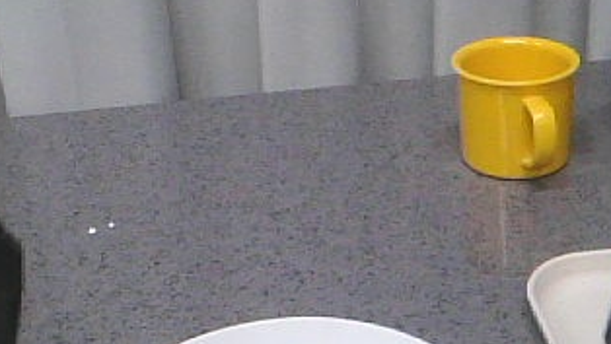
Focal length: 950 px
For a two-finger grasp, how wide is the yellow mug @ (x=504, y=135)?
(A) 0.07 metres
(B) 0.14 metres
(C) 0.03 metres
A
